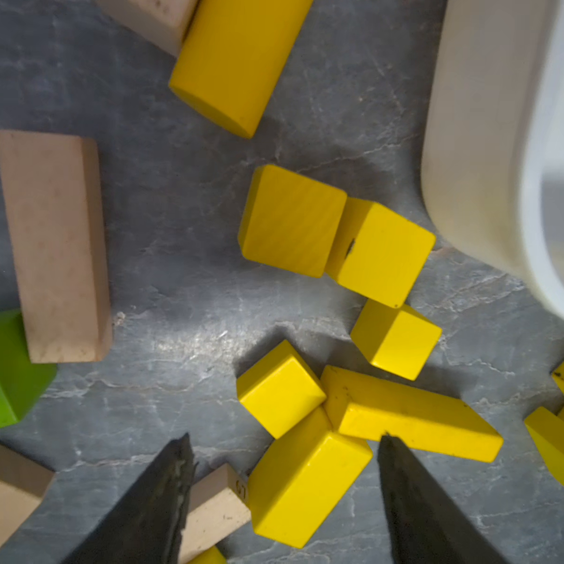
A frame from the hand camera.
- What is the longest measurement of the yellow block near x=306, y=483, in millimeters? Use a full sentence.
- At its longest, the yellow block near x=306, y=483 measures roughly 57 millimeters.
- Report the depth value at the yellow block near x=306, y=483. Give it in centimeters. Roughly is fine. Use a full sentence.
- The yellow block near x=306, y=483 sits 14 centimeters from the camera.
